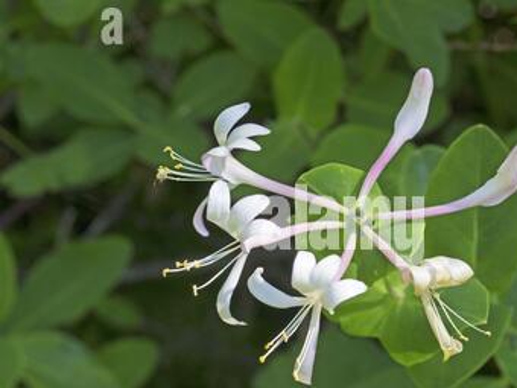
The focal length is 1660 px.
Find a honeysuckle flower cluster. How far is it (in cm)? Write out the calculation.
Position in the image: (333, 267)
Opposite edges: (157, 178), (516, 190)
Size in the image = √((516 − 157)² + (190 − 178)²) = 359 px
Actual size ≈ 8.6 cm
Distance from the camera = focal length × actual size / size in the image = 1660 × 8.6 / 359 = 39.8 cm
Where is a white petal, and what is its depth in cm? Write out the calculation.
Position in the image: (307, 350)
Opposite edges: (301, 382), (318, 306)
Size in the image = √((318 − 301)² + (382 − 306)²) = 78 px
Actual size ≈ 1.8 cm
Distance from the camera = focal length × actual size / size in the image = 1660 × 1.8 / 78 = 38.3 cm
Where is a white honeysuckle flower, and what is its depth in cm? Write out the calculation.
Position in the image: (239, 232)
Opposite edges: (221, 318), (242, 198)
Size in the image = √((242 − 221)² + (318 − 198)²) = 122 px
Actual size ≈ 2.9 cm
Distance from the camera = focal length × actual size / size in the image = 1660 × 2.9 / 122 = 39.5 cm
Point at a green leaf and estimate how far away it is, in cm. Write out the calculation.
Position in the image: (478, 224)
Opposite edges: (463, 134), (494, 291)
Size in the image = √((494 − 463)² + (291 − 134)²) = 160 px
Actual size ≈ 4.3 cm
Distance from the camera = focal length × actual size / size in the image = 1660 × 4.3 / 160 = 44.6 cm
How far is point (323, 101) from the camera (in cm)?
54.5
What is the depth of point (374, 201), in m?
0.414
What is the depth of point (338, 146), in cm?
50.5
